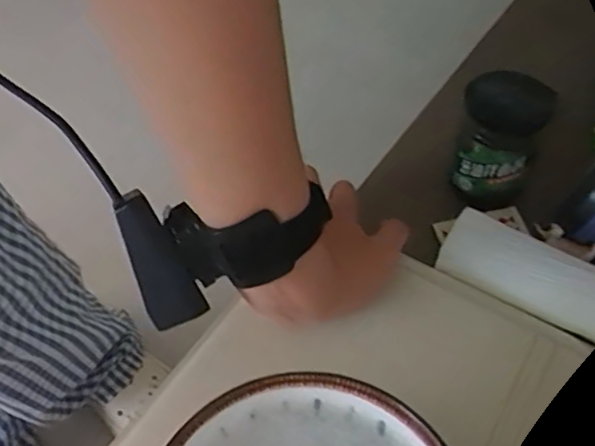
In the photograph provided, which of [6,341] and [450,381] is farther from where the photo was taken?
[6,341]

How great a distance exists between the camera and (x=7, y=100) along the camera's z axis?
1.032 m

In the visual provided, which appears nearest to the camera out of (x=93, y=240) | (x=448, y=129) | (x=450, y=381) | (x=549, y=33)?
(x=450, y=381)

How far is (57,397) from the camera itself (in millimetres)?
615

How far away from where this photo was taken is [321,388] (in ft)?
0.863

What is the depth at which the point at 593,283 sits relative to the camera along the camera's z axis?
362 mm

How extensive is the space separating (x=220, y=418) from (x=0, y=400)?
0.360 m

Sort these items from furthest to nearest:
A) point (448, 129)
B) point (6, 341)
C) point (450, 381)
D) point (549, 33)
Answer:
1. point (549, 33)
2. point (6, 341)
3. point (448, 129)
4. point (450, 381)

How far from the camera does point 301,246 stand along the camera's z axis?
0.943 feet

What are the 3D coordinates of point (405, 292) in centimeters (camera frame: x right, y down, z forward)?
(6.6, 4.3, 36.4)

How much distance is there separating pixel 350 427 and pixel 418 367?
0.100m

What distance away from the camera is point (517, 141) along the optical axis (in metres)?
0.402

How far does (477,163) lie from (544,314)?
0.115 metres

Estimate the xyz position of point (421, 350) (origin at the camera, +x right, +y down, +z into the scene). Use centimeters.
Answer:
(7.4, 7.6, 35.2)

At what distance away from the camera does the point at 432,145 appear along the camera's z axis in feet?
1.477

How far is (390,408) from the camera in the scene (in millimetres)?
253

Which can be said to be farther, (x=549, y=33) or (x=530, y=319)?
(x=549, y=33)

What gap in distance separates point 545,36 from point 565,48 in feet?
0.094

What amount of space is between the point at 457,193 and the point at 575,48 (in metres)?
0.384

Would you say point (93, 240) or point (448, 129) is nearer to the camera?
point (448, 129)

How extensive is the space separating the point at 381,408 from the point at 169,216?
0.468ft

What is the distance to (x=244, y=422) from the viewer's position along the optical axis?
0.263 metres

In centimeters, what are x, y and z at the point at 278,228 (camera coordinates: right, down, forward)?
(-0.9, 0.3, 28.2)
